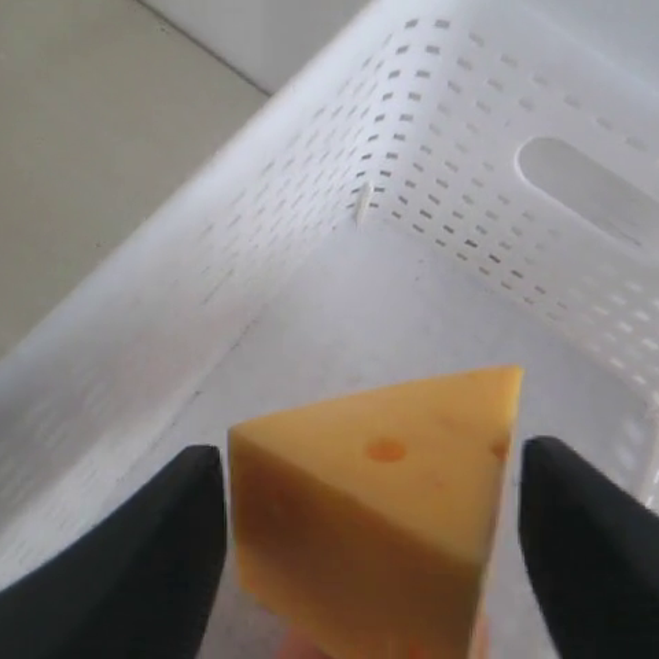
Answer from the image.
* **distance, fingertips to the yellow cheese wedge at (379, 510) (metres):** 0.02
